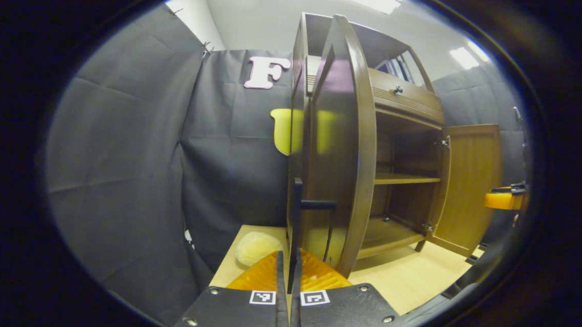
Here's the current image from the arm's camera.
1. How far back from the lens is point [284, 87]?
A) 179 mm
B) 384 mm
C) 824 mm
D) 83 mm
C)
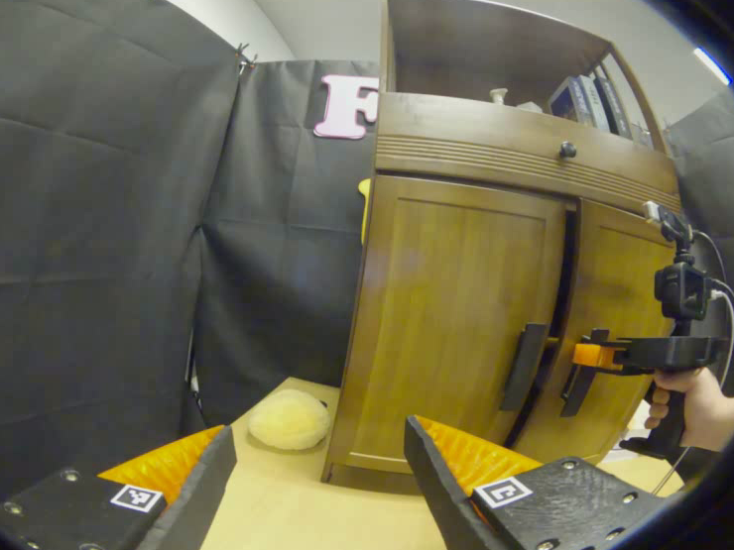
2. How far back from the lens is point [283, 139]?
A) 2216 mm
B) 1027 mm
B)
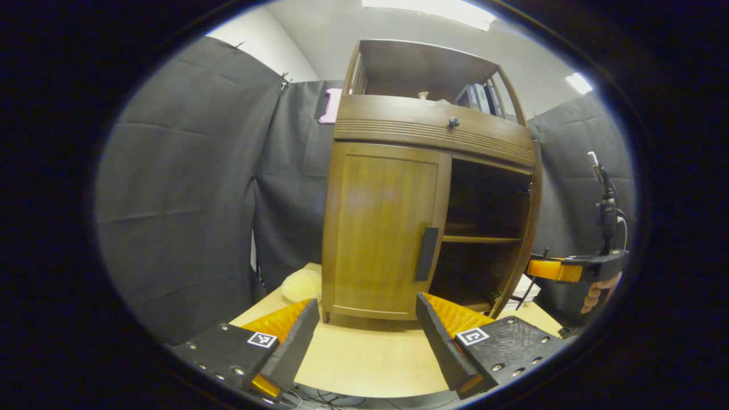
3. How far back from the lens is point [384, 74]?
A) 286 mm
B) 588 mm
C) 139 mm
B)
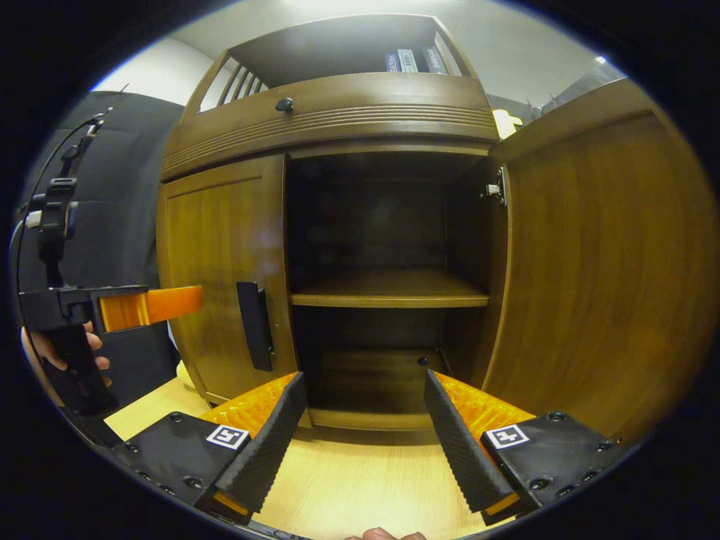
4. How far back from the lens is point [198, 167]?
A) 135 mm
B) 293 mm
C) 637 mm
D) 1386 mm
B)
